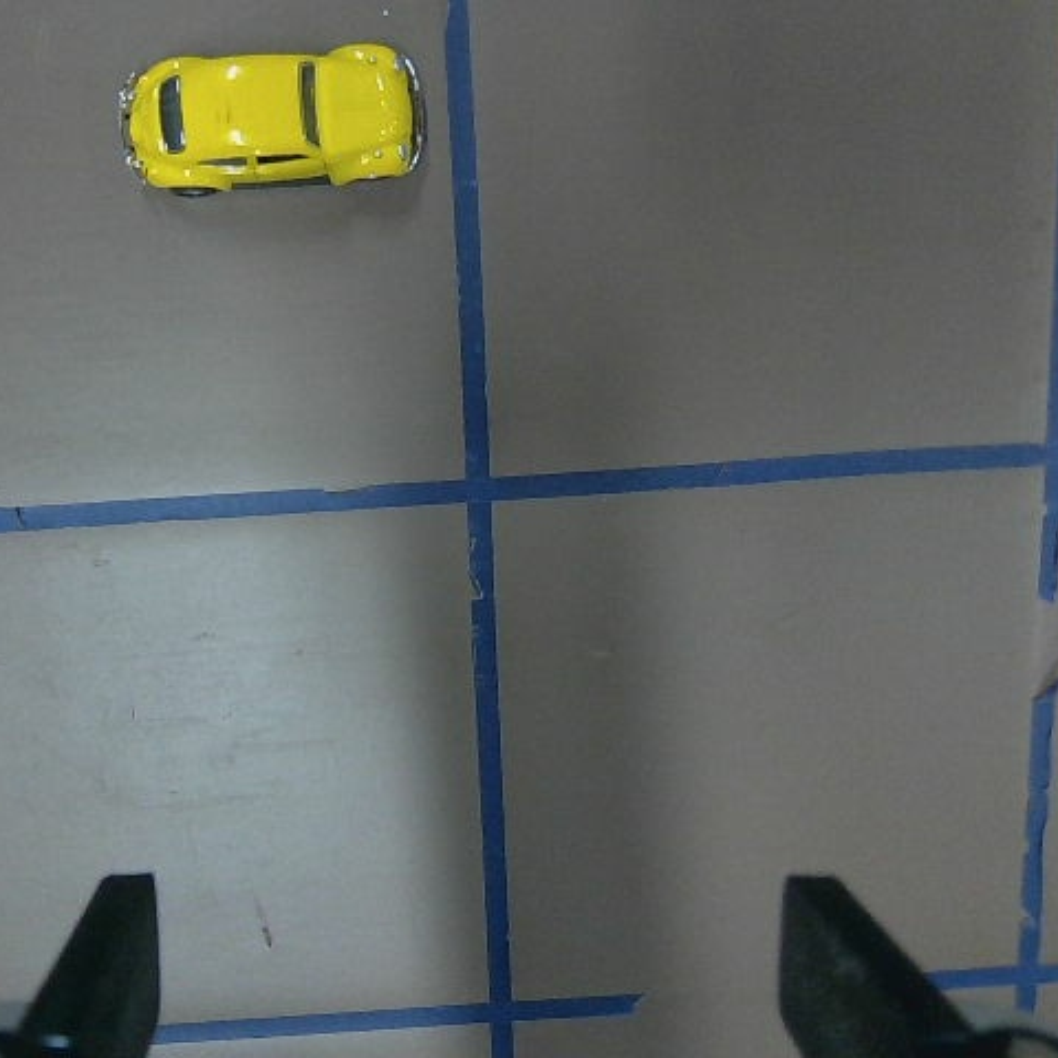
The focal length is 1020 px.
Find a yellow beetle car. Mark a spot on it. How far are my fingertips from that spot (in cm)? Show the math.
Where the fingertips would meet: at (461, 898), depth: about 16.0 cm
Yellow beetle car: at (208, 126), depth: about 37.7 cm
Forward = object depth - fingertip depth = 37.7 - 16.0 = 21.7 cm
Right of the fingertips: about -7.8 cm
Down from the fingertips: about -20.7 cm
Total distance = sqrt(forward^2 + right^2 + down^2) = sqrt(21.7^2 + (-7.8)^2 + (-20.7)^2) = 31.0 cm
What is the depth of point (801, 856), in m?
0.455
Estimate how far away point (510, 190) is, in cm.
40.5
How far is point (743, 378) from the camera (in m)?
0.418
